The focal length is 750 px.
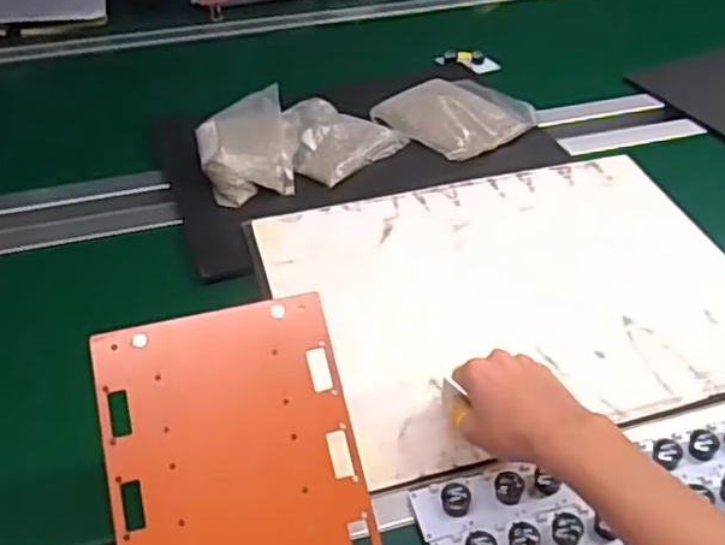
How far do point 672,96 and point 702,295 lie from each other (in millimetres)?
421

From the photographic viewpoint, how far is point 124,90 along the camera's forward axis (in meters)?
1.285

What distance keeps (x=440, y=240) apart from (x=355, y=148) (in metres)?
0.201

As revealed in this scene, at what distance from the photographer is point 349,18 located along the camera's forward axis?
1.357 metres

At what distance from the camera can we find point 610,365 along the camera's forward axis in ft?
2.231

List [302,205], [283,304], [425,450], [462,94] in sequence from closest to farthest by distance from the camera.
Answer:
[283,304]
[425,450]
[302,205]
[462,94]

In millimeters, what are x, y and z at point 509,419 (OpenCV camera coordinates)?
(101, 101, 513)

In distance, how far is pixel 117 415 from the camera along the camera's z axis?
1.640ft

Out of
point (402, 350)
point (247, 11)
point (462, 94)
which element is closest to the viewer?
point (402, 350)

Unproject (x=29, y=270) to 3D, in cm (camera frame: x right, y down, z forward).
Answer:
(-39.0, -0.3, 89.1)

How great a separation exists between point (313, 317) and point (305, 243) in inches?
11.23

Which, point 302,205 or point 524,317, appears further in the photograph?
point 302,205

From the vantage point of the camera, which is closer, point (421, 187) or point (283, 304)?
point (283, 304)

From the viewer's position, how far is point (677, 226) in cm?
83.1

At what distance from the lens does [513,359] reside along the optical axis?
0.571 metres

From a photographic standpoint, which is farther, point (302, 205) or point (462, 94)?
point (462, 94)

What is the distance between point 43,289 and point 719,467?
74.0 cm

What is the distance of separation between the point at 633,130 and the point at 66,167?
921mm

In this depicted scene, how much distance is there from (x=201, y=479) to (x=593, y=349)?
382 mm

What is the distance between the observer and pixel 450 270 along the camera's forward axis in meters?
0.786

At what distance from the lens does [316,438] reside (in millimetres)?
511

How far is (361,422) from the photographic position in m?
0.634

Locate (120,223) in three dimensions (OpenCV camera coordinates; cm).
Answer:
(-28.1, -5.7, 88.0)
